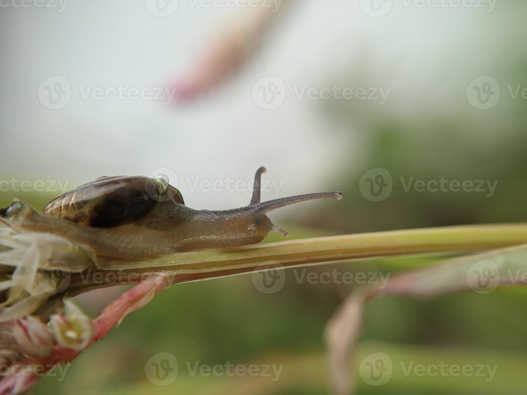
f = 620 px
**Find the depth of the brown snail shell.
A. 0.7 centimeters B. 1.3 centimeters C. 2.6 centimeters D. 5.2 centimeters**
D

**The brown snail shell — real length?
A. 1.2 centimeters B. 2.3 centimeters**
A

